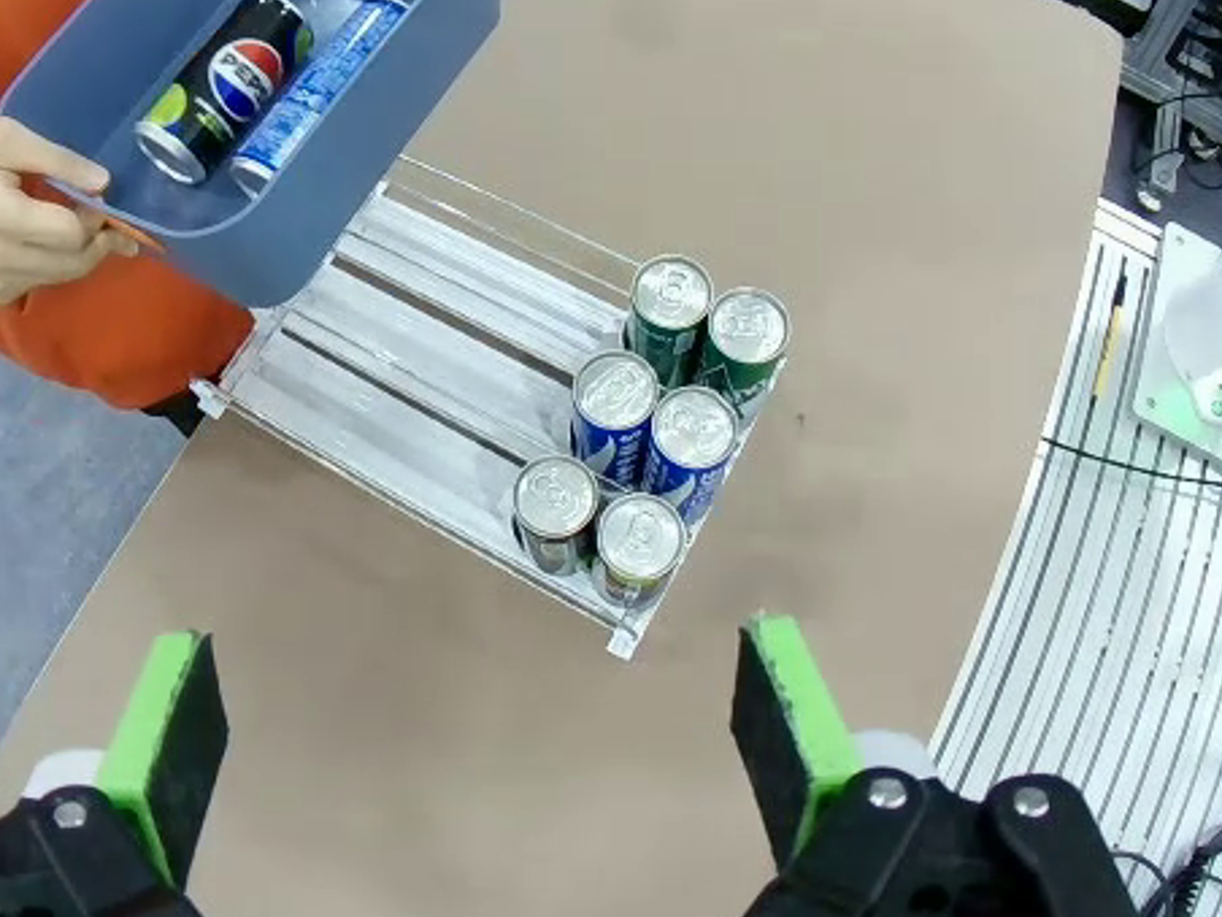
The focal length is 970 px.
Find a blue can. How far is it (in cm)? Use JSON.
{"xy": [696, 426], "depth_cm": 56.2}
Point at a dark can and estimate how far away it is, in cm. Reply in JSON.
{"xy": [233, 82], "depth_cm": 52.4}
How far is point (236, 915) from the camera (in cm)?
58.5
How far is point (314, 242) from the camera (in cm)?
52.2
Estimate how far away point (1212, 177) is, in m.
1.74
